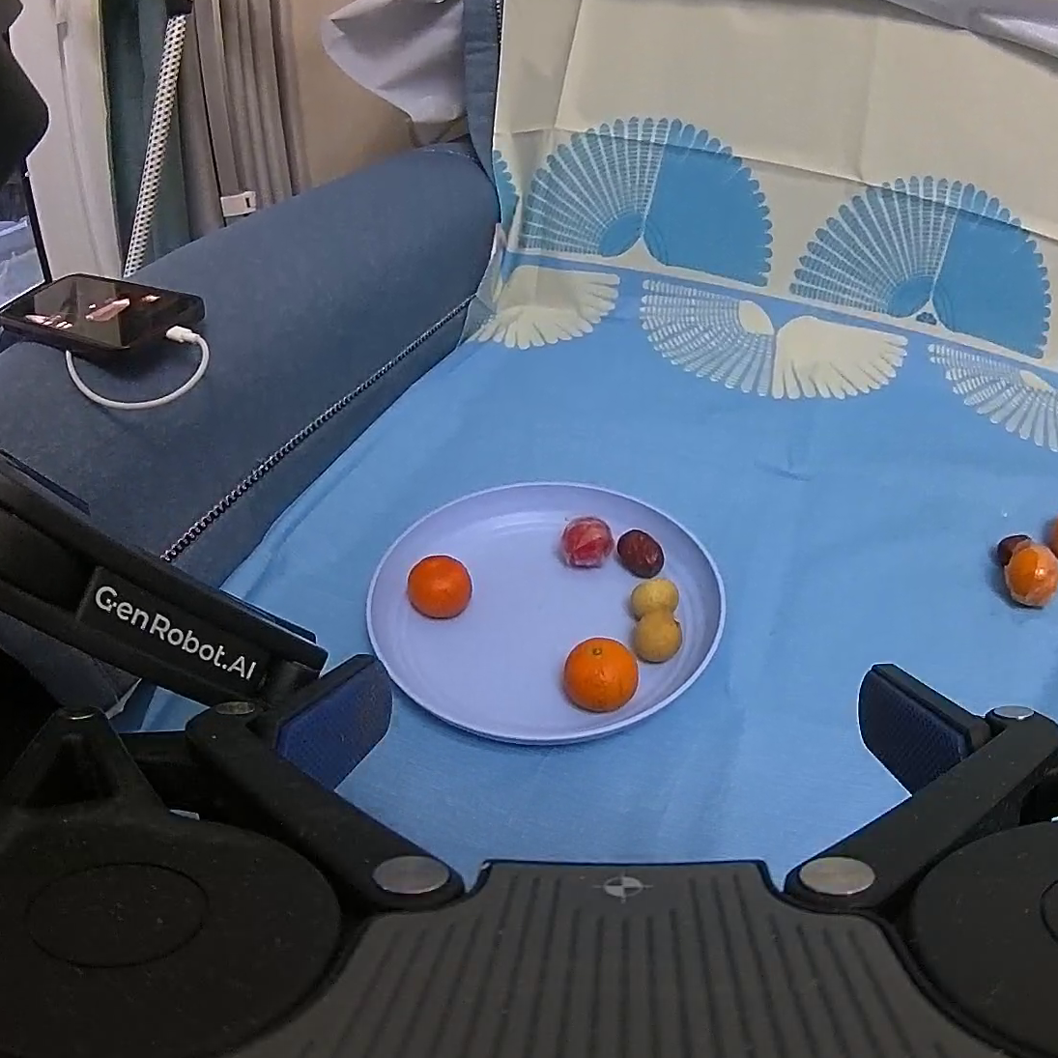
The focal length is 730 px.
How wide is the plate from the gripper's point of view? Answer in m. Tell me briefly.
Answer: Somewhere near 0.198 m.
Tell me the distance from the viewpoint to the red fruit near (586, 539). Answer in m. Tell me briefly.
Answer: About 0.434 m.
